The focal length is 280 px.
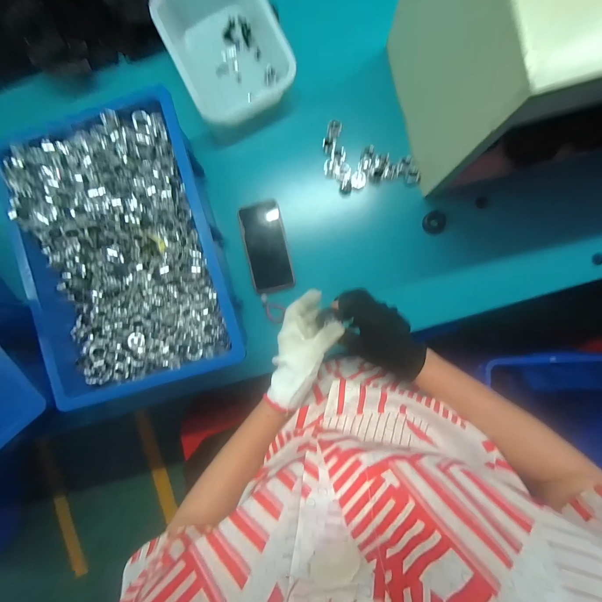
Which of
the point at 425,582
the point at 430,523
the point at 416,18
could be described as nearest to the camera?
the point at 425,582

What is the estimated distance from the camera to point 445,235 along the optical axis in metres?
0.543

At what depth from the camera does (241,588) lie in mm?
180

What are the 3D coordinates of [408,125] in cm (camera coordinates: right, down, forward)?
(20.2, -32.9, 52.2)

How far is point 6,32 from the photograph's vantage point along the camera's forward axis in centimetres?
54.4

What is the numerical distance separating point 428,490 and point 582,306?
173.4 centimetres

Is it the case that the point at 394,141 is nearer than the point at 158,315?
No

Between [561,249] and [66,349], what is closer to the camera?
[66,349]

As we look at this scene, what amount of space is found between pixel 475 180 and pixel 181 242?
21.17 inches

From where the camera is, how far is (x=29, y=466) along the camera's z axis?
1.319 m

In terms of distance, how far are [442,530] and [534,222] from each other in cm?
58.1

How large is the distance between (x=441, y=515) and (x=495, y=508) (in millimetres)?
42

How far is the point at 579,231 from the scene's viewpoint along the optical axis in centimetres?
52.3

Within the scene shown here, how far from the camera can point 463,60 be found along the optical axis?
0.399m

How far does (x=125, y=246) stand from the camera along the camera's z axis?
0.494m

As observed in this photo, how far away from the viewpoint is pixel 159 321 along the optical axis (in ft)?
1.515

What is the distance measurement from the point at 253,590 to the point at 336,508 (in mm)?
71

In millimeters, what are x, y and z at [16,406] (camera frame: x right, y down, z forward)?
(-721, 267, 704)

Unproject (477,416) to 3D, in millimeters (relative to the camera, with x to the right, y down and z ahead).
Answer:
(202, 133, 319)

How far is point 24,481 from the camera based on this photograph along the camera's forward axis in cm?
131.3

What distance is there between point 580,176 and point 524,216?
0.389ft

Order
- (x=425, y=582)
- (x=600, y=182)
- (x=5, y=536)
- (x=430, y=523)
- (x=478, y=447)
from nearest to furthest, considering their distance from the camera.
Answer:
(x=425, y=582)
(x=430, y=523)
(x=478, y=447)
(x=600, y=182)
(x=5, y=536)

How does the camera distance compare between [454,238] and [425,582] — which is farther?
[454,238]
